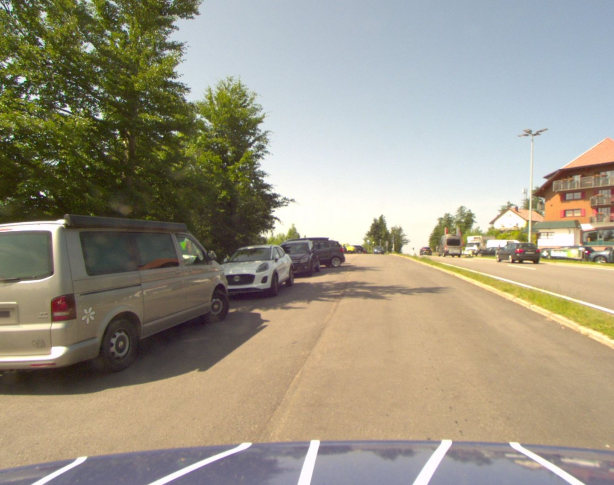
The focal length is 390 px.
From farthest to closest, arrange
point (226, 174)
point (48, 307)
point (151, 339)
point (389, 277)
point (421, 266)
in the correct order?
point (421, 266) → point (226, 174) → point (389, 277) → point (151, 339) → point (48, 307)

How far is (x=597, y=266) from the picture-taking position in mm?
20664

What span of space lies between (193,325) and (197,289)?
659 mm

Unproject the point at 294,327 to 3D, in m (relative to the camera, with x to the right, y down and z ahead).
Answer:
(-0.24, 1.66, 7.56)

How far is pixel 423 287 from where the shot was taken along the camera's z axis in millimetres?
12916

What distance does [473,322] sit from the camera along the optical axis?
7492 millimetres

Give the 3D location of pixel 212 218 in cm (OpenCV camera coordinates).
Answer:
(-410, -103, 1697)

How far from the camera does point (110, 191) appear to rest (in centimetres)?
1025

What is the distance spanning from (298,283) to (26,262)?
11.8 m

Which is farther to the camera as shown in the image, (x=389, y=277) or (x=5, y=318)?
(x=389, y=277)

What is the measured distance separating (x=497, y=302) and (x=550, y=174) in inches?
2837

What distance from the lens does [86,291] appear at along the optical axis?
15.1ft

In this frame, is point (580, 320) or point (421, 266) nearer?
point (580, 320)

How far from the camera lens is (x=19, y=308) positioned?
4197 mm

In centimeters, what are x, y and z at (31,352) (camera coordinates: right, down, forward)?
(-292, 117, 417)

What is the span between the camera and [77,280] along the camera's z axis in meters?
4.54

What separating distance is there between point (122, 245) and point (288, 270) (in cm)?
834

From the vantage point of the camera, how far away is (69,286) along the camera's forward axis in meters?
4.43

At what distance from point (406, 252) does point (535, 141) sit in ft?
59.6

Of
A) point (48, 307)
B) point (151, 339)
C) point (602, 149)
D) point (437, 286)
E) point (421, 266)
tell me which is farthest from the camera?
point (602, 149)

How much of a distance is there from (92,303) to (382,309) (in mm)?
6300

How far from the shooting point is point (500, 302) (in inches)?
380

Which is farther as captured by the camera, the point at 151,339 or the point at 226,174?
the point at 226,174
